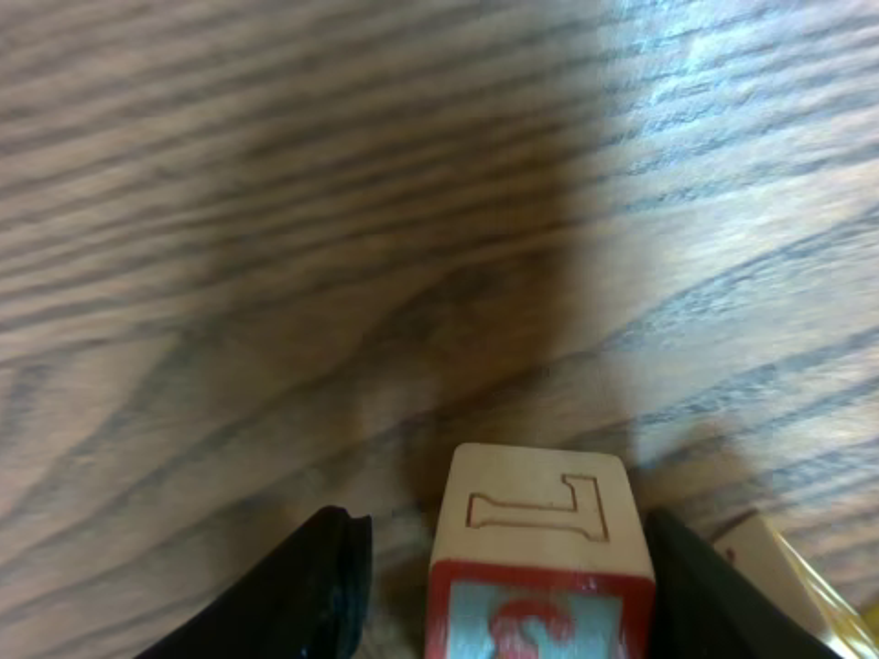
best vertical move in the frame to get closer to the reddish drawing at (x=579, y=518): up
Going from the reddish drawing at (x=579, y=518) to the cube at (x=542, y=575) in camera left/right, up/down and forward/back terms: 0.6 cm to the left, 0.4 cm down and 1.0 cm back.
